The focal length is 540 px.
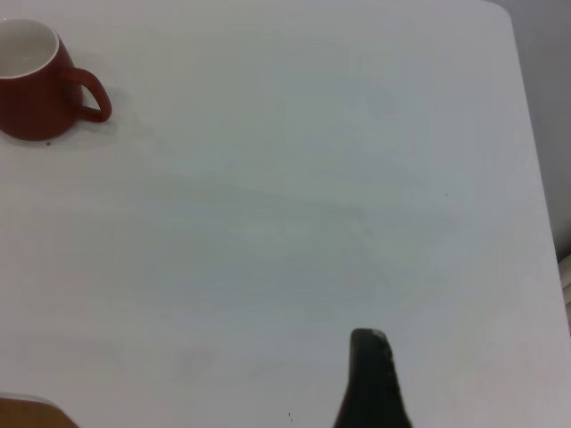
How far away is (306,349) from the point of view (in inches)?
18.70

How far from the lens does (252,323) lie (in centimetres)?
48.3

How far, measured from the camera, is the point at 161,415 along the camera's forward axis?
43.9cm

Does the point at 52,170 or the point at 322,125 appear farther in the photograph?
the point at 322,125

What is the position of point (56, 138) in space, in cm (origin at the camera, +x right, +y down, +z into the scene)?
(-22.8, -8.2, 55.8)

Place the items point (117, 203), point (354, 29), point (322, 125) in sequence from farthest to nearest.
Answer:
1. point (354, 29)
2. point (322, 125)
3. point (117, 203)

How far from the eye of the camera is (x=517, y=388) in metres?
0.474

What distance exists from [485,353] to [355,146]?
0.245 metres

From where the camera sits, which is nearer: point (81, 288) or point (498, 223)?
point (81, 288)

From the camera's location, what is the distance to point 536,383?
1.567ft

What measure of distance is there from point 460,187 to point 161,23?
39.5cm

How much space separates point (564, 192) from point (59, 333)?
2.492 ft

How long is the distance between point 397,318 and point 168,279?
0.696ft

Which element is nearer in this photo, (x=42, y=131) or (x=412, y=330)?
(x=412, y=330)

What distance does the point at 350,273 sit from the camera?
51.5 cm

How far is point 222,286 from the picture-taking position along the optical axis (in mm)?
497

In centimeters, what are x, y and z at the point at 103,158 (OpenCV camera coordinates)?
(-17.9, -6.1, 55.3)

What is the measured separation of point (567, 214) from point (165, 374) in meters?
0.717

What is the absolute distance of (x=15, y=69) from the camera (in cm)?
51.5

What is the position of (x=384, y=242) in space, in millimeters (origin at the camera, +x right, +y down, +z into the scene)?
(103, 24, 534)

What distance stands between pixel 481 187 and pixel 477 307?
0.136 meters

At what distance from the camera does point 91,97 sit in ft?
1.873

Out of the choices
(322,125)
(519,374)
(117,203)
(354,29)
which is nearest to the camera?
(519,374)
